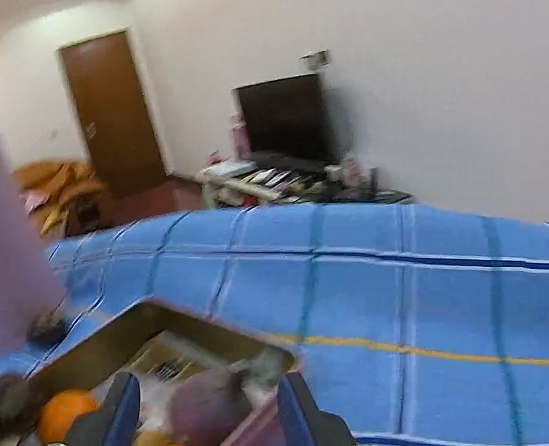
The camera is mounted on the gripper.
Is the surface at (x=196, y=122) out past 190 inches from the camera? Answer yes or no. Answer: no
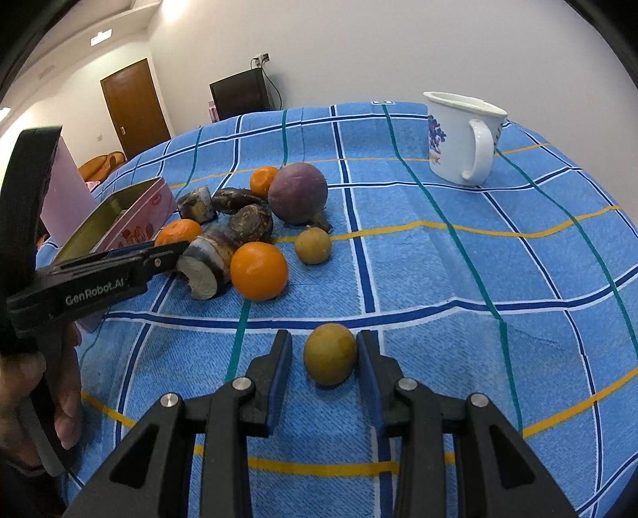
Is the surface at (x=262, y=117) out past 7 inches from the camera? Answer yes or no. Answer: yes
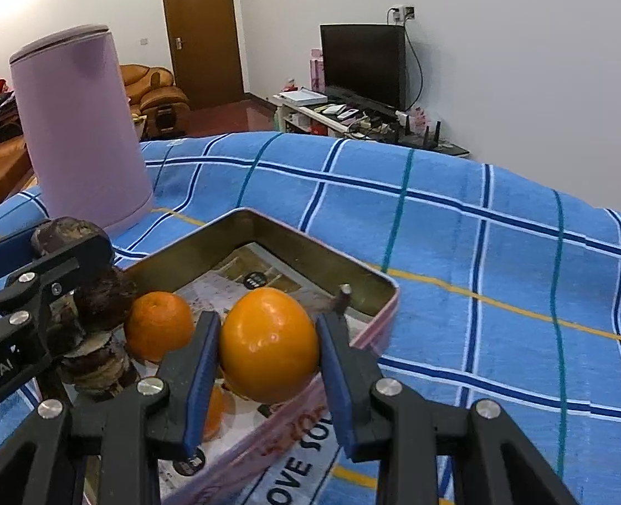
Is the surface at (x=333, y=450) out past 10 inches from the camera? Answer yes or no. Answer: no
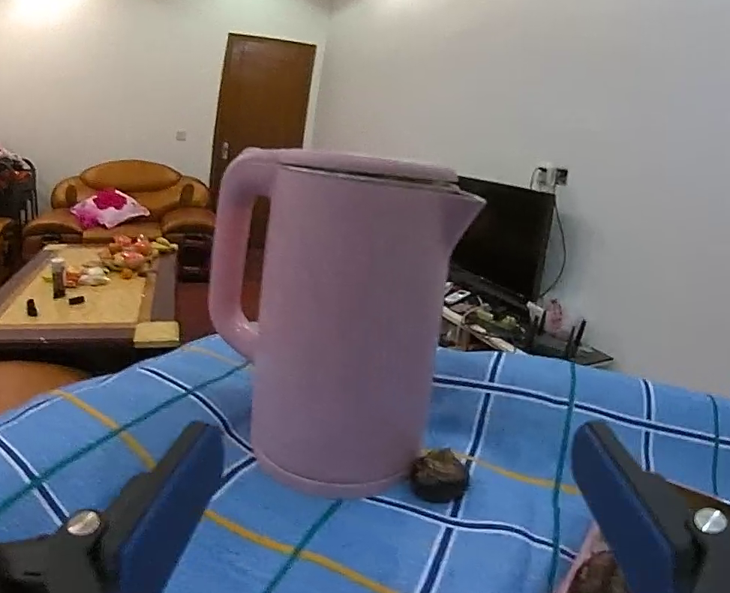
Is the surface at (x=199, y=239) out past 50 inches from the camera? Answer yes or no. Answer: yes
